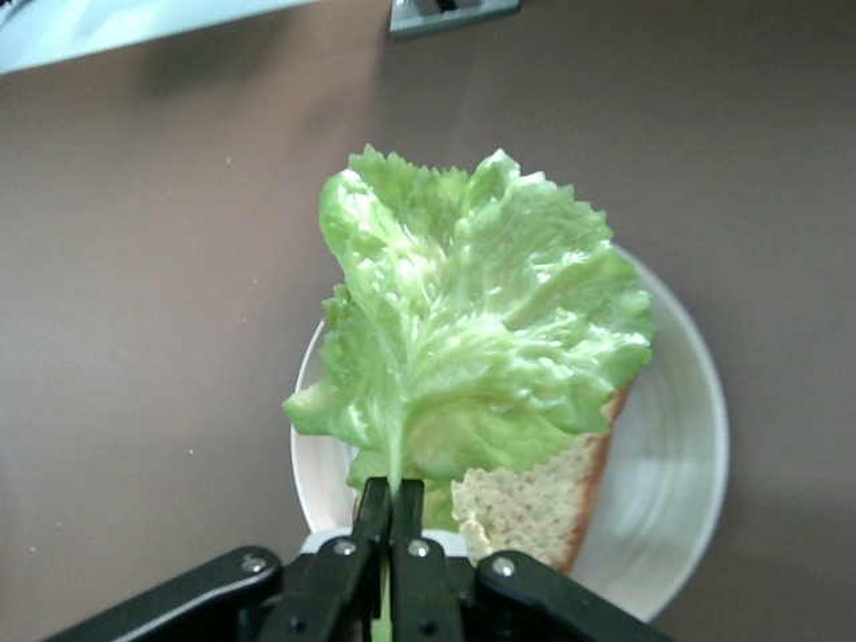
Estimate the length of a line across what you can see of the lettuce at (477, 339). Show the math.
Real size ≈ 9.3 cm
Endpoints: (324, 312), (640, 369)
Size in the image = sqrt((640 - 324)^2 + (369 - 312)^2) = 321 px
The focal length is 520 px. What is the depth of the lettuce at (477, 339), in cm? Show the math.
Distance from the camera = focal length * real size / size in the image = 520 * 9.3 / 321 = 15.1 cm
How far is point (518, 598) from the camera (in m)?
0.099
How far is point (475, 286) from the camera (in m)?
0.149
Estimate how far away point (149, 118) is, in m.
0.390
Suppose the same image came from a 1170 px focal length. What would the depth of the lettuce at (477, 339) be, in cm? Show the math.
Distance from the camera = focal length * real size / size in the image = 1170 * 9.3 / 321 = 33.9 cm
